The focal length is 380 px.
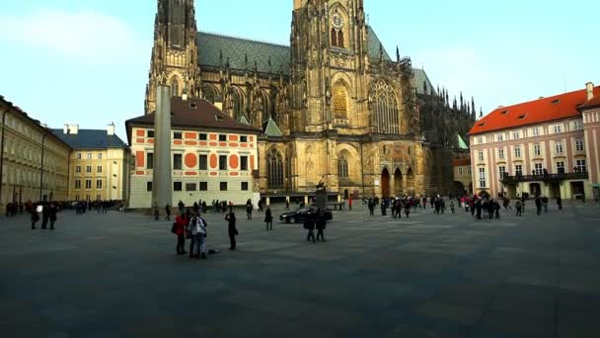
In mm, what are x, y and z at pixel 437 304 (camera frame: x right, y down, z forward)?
(2189, 2157, 6078)

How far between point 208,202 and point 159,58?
921 inches

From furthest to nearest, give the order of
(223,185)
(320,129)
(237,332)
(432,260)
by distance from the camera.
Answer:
(320,129), (223,185), (432,260), (237,332)

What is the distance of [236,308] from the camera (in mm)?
6023

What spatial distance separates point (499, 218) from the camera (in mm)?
23562

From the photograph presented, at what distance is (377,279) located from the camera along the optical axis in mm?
7926

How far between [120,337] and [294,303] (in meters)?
2.58

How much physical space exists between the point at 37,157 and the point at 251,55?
123 feet

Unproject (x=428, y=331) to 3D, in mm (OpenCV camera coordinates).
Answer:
(1655, 2087, 4914)

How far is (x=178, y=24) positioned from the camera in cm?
5581

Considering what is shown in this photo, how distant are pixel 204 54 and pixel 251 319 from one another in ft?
209

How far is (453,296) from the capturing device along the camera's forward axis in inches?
256

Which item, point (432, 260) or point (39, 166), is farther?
point (39, 166)

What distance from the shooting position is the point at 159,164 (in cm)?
2575

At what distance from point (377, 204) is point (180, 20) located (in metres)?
38.8

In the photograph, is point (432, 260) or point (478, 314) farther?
point (432, 260)

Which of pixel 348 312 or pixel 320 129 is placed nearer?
pixel 348 312

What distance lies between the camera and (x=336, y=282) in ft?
25.3

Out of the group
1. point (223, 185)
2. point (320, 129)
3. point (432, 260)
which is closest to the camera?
point (432, 260)

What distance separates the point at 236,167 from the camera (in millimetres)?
43938

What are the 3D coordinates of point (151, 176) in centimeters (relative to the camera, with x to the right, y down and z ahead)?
(-1538, 77, 3959)

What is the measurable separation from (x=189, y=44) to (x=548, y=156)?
5164 cm

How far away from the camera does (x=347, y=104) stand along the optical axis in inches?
2383
